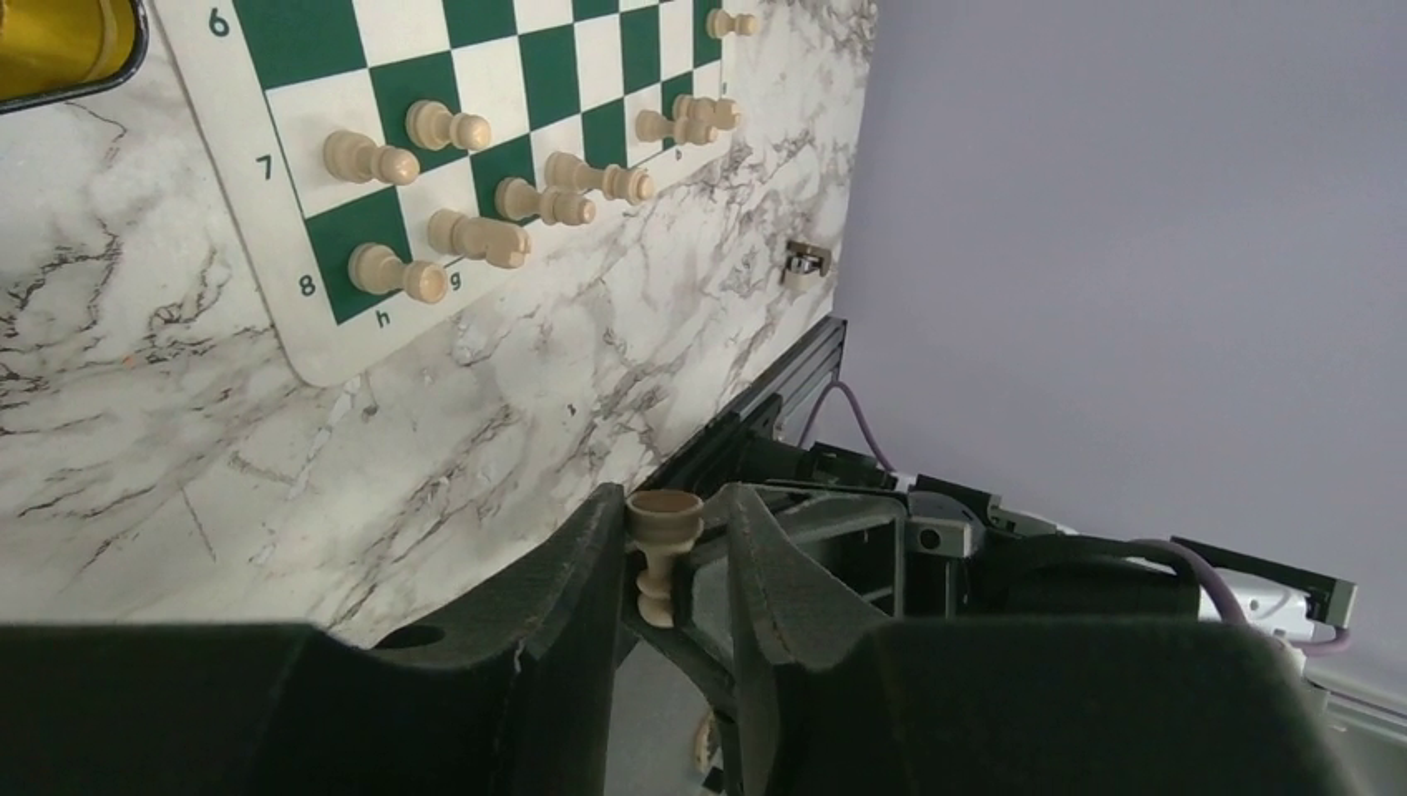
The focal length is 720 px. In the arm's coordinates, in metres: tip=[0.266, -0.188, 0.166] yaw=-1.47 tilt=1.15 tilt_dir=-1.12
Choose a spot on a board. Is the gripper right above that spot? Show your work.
Board: pixel (301, 70)
Spot straight below the gripper: (205, 352)
Offset right in the picture ≈ 0.051 m
Offset up in the picture ≈ 0.068 m
Picture right, in the arm's axes = (cos(yaw), sin(yaw)) = (cos(-1.47), sin(-1.47)) = (0.101, -0.995)
Picture up, in the arm's axes = (-sin(yaw), cos(yaw)) = (0.995, 0.101)
Move = offset right × picture right + offset up × picture up = 0.051 × (0.101, -0.995) + 0.068 × (0.995, 0.101) = (0.073, -0.044) m
New position = tip + move = (0.266, -0.188) + (0.073, -0.044) = (0.339, -0.232) m
Distance to move = √(0.073² + (-0.044)²) = 0.085 m
Lined up (within 0.02 m)? 0.085 ≥ 0.02, so no
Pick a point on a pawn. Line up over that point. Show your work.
Pawn: pixel (359, 161)
Spot straight below the gripper: (205, 352)
Offset right in the picture ≈ 0.057 m
Offset up in the picture ≈ 0.043 m
Picture right, in the arm's axes = (cos(yaw), sin(yaw)) = (cos(-1.47), sin(-1.47)) = (0.101, -0.995)
Picture up, in the arm's axes = (-sin(yaw), cos(yaw)) = (0.995, 0.101)
Move = offset right × picture right + offset up × picture up = 0.057 × (0.101, -0.995) + 0.043 × (0.995, 0.101) = (0.049, -0.052) m
New position = tip + move = (0.266, -0.188) + (0.049, -0.052) = (0.315, -0.240) m
Distance to move = √(0.049² + (-0.052)²) = 0.071 m
Lined up to begin with (within 0.02 m)? 0.071 ≥ 0.02, so no
